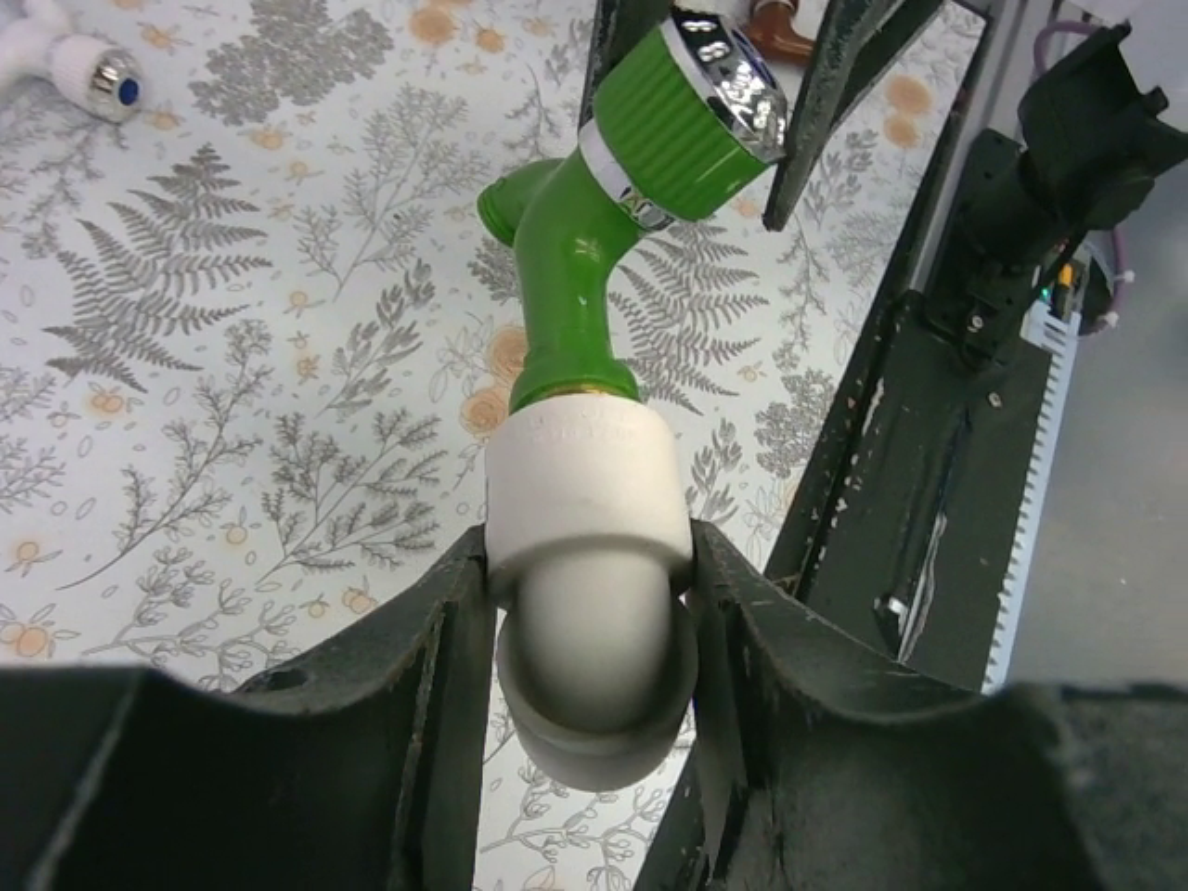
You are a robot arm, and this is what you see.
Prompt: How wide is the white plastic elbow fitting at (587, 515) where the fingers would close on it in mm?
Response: 32 millimeters.

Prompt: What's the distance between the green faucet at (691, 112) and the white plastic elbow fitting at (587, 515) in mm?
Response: 82 millimeters.

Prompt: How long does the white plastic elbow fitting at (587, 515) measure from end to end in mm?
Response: 67 millimeters.

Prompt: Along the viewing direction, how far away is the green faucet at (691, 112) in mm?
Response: 141 millimeters.

